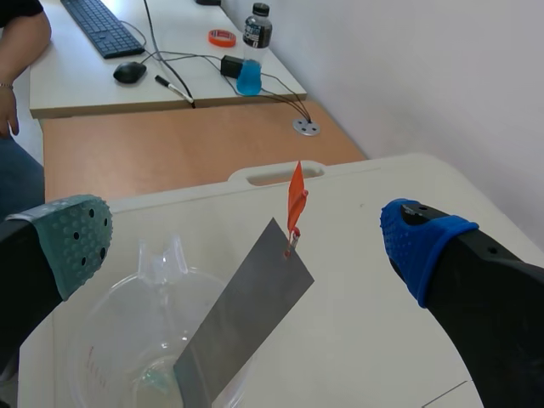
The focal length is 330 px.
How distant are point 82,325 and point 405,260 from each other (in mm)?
254

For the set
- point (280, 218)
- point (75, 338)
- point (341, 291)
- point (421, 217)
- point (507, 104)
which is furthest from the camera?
point (507, 104)

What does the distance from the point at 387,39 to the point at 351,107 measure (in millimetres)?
188

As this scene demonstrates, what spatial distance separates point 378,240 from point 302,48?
785mm

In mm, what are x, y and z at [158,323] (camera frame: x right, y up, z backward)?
(-95, -97, -265)

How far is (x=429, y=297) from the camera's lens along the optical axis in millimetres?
94

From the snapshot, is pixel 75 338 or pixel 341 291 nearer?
pixel 75 338

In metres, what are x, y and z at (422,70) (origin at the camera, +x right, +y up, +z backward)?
(0.282, 0.258, -0.644)

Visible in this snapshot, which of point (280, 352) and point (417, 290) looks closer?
point (417, 290)

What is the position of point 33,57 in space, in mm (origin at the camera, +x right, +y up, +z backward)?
(-596, 354, -801)

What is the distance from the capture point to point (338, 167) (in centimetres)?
43.5

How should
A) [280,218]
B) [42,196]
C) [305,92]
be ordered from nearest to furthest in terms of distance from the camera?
[280,218], [42,196], [305,92]

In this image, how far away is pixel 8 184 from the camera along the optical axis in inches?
30.17

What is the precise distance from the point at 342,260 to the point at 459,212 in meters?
0.195

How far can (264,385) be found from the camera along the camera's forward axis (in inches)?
9.81

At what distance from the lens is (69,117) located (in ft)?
2.393

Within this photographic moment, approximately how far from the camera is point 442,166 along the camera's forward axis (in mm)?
491

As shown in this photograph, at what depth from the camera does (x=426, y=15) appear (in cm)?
61.0

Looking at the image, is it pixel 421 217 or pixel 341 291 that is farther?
pixel 341 291

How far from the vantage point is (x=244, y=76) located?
0.875 m

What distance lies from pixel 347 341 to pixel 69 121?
28.44 inches

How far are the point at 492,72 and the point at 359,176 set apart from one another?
0.317 metres

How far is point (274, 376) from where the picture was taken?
0.835 feet
